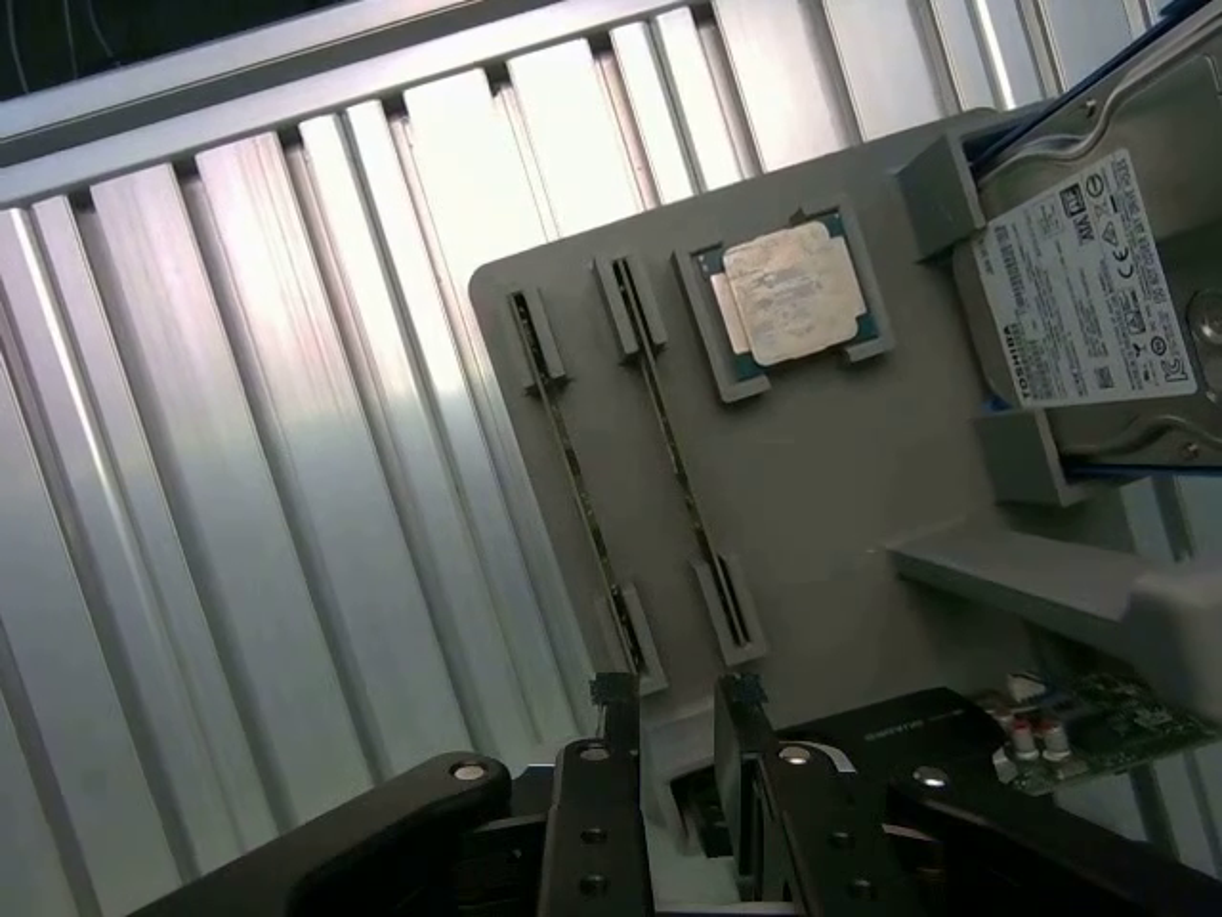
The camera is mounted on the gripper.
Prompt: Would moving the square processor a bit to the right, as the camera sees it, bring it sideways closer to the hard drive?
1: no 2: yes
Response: 2

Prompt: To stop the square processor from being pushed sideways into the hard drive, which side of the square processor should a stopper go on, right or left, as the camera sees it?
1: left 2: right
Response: 2

